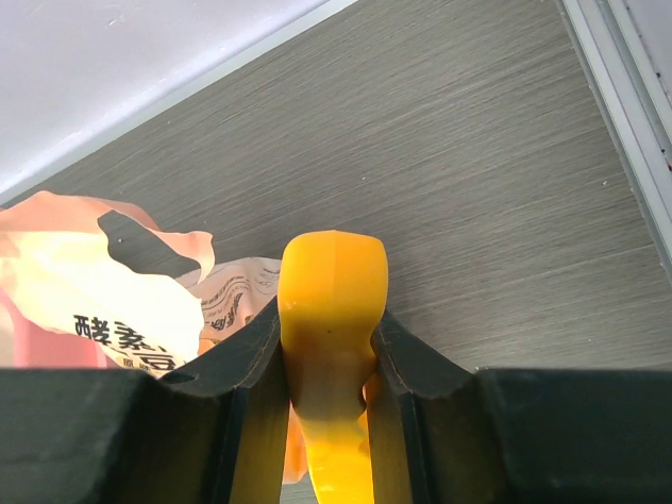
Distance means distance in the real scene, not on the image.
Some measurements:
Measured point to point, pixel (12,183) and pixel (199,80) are 0.412 m apart.
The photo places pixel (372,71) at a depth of 0.414 m.
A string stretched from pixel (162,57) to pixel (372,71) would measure 0.272 m.
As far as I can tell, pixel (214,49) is 0.509 m from the camera.
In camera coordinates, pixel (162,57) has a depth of 0.506 m.
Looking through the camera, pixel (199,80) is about 0.523 m away.
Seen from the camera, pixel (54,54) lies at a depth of 0.470 m.
